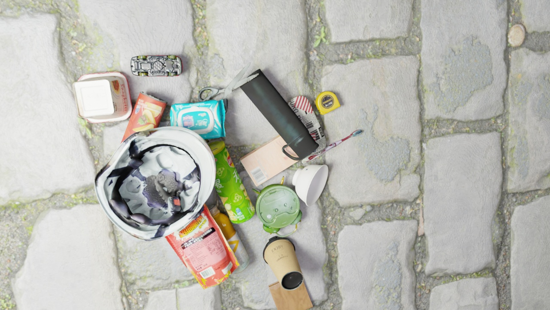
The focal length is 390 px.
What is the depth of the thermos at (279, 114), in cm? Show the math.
Opposite edges: (251, 74), (310, 153)
Physical span across the view ≈ 24.9 cm
Span in the image = √((310 - 251)² + (153 - 74)²) = 99 px
Depth = focal length × physical span / span in the image = 390 × 24.9 / 99 = 98.1 cm
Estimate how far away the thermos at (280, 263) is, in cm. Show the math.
Opposite edges: (274, 236), (289, 289)
Physical span across the view ≈ 14.7 cm
Span in the image = √((289 - 274)² + (289 - 236)²) = 55 px
Depth = focal length × physical span / span in the image = 390 × 14.7 / 55 = 104.2 cm
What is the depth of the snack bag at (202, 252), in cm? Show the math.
Opposite edges: (187, 224), (226, 279)
Physical span across the view ≈ 16.5 cm
Span in the image = √((226 - 187)² + (279 - 224)²) = 67 px
Depth = focal length × physical span / span in the image = 390 × 16.5 / 67 = 96.0 cm
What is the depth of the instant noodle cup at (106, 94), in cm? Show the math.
Opposite edges: (74, 97), (130, 97)
Physical span across the view ≈ 12.8 cm
Span in the image = 130 - 74 = 56 px
Depth = focal length × physical span / span in the image = 390 × 12.8 / 56 = 89.1 cm
